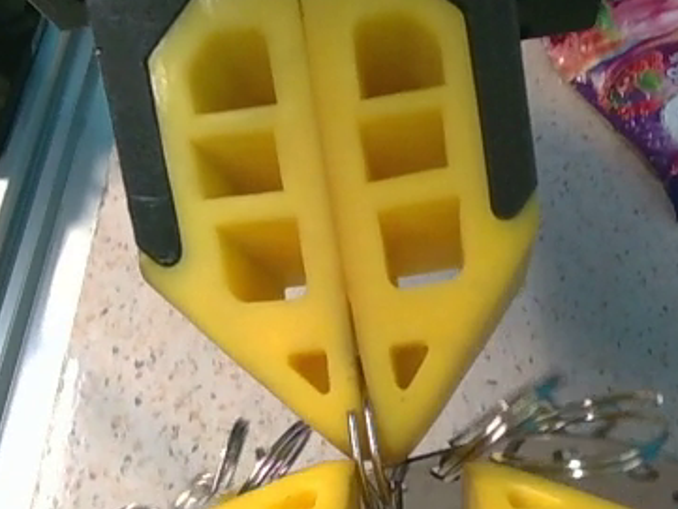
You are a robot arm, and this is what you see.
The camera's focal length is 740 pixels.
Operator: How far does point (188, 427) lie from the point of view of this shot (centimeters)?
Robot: Point (188, 427) sits about 31.1 cm away.
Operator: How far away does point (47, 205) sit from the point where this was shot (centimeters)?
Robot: It's roughly 37.7 cm from the lens.
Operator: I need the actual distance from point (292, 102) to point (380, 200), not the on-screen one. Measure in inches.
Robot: The distance is about 0.6 in.
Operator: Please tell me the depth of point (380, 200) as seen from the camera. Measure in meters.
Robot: Looks like 0.091 m.
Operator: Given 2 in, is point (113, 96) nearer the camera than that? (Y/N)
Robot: N.
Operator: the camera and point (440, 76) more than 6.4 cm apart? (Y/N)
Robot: Y.
